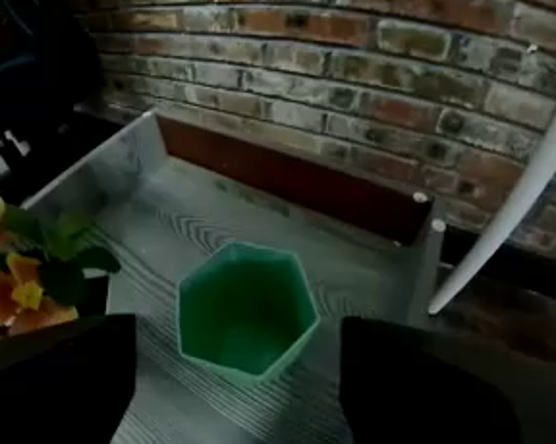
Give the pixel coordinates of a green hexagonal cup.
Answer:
(244,309)

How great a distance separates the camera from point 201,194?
310 millimetres

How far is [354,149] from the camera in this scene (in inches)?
21.67

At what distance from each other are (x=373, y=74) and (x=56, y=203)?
468 mm

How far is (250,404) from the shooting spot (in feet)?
0.624

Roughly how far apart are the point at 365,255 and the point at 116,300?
221 mm

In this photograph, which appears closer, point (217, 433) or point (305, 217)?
point (217, 433)

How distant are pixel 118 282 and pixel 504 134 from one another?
0.558 m

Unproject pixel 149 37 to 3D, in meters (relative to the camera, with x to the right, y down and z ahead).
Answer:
(-0.282, -0.410, 0.536)

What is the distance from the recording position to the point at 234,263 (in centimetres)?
16.8

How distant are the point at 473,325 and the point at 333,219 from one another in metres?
0.476

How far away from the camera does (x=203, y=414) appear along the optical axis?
185 millimetres

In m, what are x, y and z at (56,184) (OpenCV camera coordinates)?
(-0.214, -0.031, 0.237)

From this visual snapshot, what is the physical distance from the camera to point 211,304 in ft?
0.581

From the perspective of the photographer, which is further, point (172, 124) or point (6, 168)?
point (6, 168)

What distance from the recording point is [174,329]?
0.726ft

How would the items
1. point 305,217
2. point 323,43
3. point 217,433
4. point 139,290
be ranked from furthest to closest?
point 323,43 → point 305,217 → point 139,290 → point 217,433

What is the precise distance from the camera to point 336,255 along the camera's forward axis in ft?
0.861
